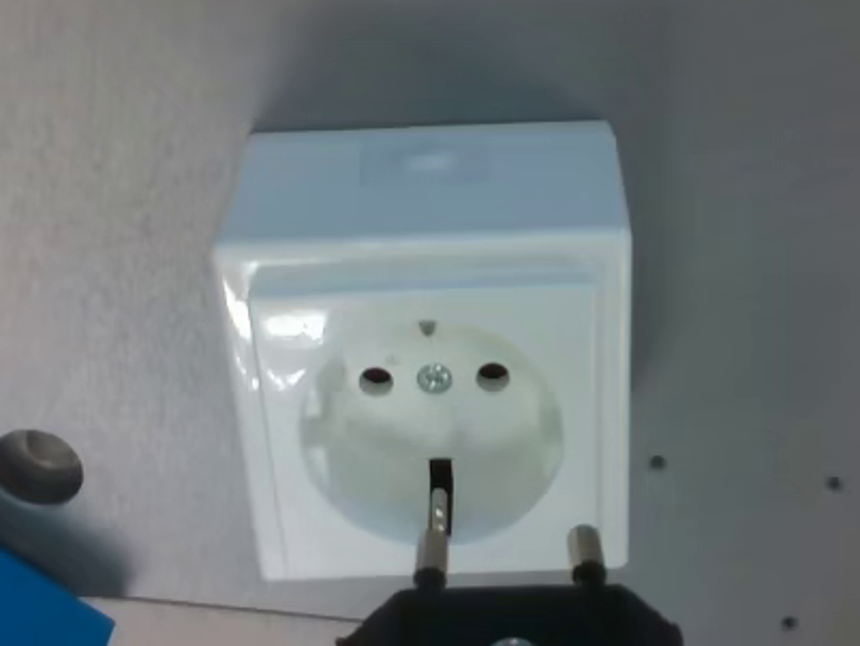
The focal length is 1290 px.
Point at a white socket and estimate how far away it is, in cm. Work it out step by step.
Location: (424, 283)
Endpoints: (228, 358), (628, 345)
Apparent span = sqrt((628 - 228)**2 + (358 - 345)**2) = 400 px
Actual span ~ 6.0 cm
Depth = focal length * actual span / apparent span = 1290 * 6.0 / 400 = 19.4 cm
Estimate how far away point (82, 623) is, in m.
0.266
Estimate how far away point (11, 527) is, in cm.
27.1
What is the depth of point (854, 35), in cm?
21.8
